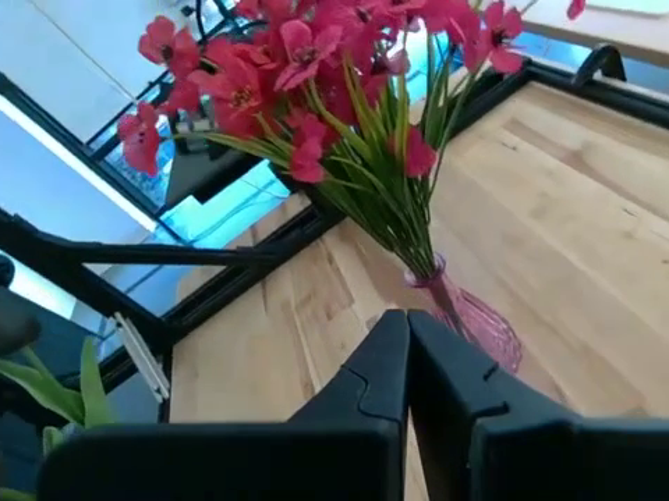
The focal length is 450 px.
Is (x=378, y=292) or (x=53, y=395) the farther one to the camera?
(x=378, y=292)

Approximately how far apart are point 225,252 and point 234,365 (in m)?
0.17

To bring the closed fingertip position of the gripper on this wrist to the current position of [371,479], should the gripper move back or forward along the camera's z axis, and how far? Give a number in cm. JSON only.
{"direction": "back", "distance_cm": 7.3}

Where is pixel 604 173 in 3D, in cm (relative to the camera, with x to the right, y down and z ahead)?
(30.4, -8.7, 48.7)

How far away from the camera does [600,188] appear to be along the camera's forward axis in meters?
0.48

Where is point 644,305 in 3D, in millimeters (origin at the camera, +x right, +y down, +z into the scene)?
(268, 48, 371)

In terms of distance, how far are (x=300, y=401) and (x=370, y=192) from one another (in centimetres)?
33.2

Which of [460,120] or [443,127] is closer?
[443,127]

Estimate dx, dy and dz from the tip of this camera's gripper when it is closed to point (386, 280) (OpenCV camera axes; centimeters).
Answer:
(5.0, 2.0, 47.1)

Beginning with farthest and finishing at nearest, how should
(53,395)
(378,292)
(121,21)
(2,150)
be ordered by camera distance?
1. (2,150)
2. (121,21)
3. (378,292)
4. (53,395)

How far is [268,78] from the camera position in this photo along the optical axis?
0.796 feet

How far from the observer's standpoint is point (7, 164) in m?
2.90

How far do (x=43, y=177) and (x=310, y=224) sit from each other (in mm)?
2919

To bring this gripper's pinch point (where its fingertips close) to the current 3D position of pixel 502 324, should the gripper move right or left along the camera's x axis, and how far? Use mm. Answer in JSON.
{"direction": "right", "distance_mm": 131}

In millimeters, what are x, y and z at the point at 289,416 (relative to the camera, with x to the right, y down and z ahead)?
(-51, 191, 524)

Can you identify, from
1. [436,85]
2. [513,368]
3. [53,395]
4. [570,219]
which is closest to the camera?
[436,85]

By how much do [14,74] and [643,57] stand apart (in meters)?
2.89

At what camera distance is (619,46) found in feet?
2.08

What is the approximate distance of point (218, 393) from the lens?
2.045 ft

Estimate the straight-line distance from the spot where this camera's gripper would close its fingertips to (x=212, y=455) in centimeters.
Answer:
7.8

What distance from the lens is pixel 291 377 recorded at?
562mm

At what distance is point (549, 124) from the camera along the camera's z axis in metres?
0.59

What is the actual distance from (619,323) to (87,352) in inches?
16.56

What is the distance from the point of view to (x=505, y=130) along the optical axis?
0.64m

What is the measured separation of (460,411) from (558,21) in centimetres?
89.5

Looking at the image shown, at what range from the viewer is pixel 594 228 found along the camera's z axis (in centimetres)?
44.8

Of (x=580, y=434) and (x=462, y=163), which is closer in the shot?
(x=580, y=434)
